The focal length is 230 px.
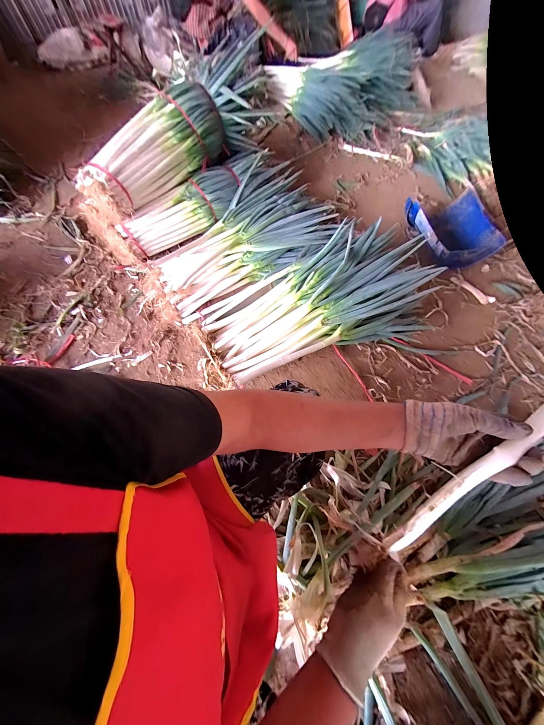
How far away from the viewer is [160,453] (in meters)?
0.201

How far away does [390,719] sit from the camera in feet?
1.662

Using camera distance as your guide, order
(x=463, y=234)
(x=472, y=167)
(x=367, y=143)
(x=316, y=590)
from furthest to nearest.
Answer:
(x=367, y=143), (x=472, y=167), (x=463, y=234), (x=316, y=590)

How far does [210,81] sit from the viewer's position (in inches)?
39.62

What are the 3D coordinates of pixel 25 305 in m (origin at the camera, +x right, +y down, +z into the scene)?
(-1.124, -0.260, 1.050)

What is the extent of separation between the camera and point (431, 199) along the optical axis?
141.6cm

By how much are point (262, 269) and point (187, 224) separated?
44.7cm

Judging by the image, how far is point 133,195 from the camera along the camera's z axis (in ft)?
3.311

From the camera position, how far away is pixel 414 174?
1517 millimetres

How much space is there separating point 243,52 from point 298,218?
77.8 centimetres

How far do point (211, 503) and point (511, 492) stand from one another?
886 millimetres

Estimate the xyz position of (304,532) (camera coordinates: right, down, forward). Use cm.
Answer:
(9.2, 48.1, 65.1)

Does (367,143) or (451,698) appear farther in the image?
(367,143)

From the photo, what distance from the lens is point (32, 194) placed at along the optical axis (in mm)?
1472

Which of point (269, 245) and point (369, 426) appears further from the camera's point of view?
point (269, 245)

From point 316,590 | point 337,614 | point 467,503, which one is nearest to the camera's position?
point 337,614

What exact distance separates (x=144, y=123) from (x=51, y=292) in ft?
2.776

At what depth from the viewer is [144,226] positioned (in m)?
1.044

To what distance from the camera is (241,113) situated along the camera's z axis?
3.606 feet

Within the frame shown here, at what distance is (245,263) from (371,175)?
1.208 metres

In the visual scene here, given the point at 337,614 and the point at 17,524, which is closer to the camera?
the point at 17,524

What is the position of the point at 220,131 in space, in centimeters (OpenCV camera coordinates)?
(-24.2, -107.9, 107.7)

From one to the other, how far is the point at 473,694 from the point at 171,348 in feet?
4.204
